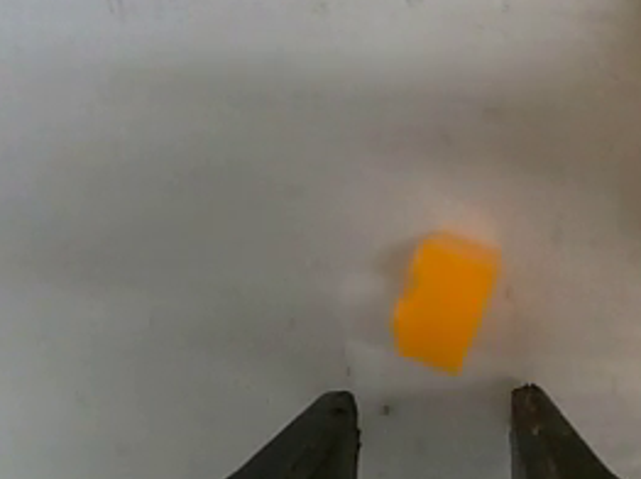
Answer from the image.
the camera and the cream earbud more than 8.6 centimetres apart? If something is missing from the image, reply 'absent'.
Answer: absent
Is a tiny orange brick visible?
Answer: Yes.
